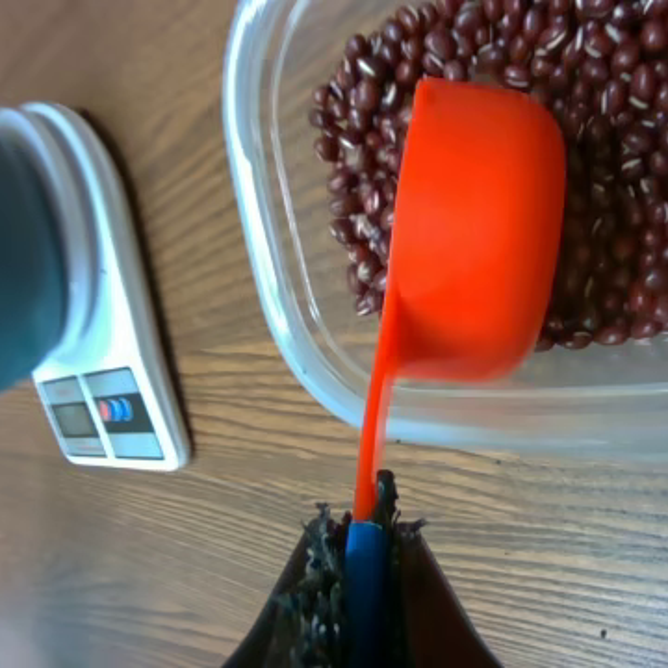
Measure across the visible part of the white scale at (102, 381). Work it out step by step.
Actual span ~ 21.4 cm
Opposite edges: (31, 102), (126, 467)
Span in the image = sqrt((126 - 31)**2 + (467 - 102)**2) = 377 px
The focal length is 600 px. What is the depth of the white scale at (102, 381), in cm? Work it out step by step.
Depth = focal length * actual span / span in the image = 600 * 21.4 / 377 = 34.1 cm
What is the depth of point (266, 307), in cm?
15.3
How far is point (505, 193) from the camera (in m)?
0.108
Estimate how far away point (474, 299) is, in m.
0.110
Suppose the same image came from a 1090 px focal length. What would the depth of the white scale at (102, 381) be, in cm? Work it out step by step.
Depth = focal length * actual span / span in the image = 1090 * 21.4 / 377 = 61.9 cm
